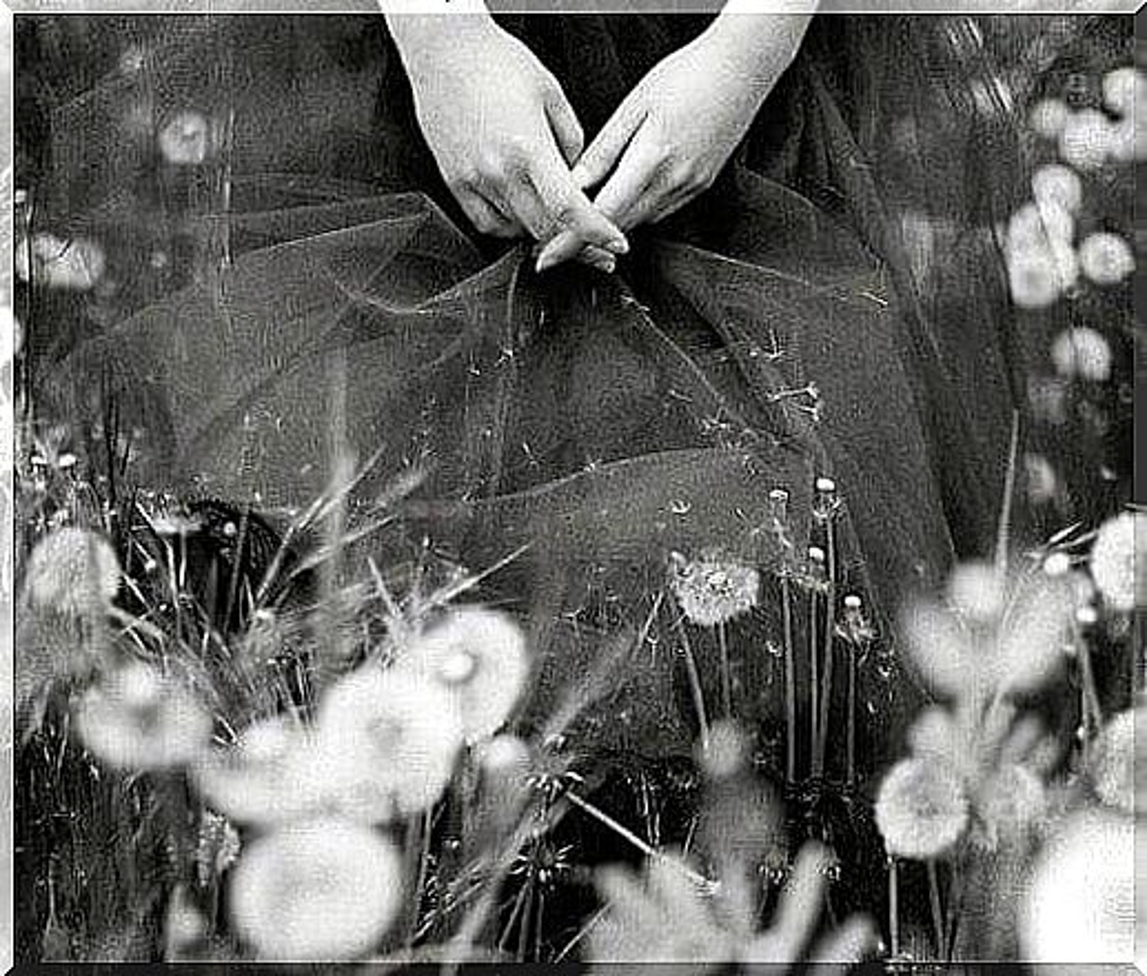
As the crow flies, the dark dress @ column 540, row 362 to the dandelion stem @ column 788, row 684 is 22 centimetres.
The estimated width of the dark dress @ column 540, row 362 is 55 centimetres.
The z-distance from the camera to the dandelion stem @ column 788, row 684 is 127 centimetres.
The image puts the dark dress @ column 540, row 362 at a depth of 128 centimetres.
